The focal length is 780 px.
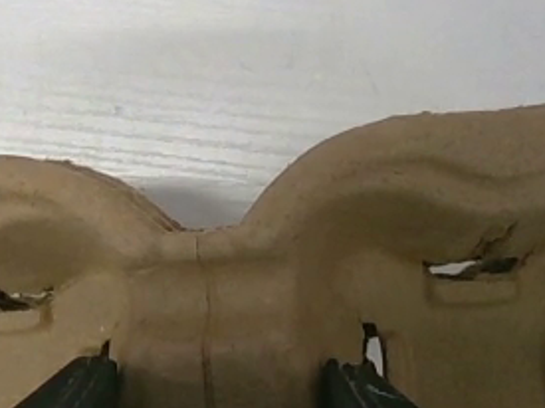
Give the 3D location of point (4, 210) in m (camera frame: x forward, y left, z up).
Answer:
(0.140, 0.049, -0.001)

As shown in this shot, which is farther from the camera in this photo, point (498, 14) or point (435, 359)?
point (498, 14)

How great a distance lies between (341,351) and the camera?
5.89 inches

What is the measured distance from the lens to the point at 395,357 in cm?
16.6

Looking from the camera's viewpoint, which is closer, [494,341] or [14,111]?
[494,341]

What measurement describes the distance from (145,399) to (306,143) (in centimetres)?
13.1

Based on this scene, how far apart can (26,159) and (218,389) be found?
55mm

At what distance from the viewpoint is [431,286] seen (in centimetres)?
16.7

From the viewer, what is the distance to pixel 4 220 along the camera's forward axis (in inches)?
5.56

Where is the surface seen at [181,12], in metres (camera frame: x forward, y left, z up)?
(0.248, 0.029, 0.060)

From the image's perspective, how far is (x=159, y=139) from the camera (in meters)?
0.247

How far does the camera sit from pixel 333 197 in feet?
0.450

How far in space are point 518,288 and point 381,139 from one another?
53 millimetres

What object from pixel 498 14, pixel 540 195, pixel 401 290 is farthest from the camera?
pixel 498 14

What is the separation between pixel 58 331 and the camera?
0.169m

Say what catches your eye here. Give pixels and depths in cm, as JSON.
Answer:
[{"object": "bridge", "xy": [218, 371], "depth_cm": 12.8}]

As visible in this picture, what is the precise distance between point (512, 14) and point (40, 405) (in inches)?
7.50

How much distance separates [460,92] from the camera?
0.245 meters
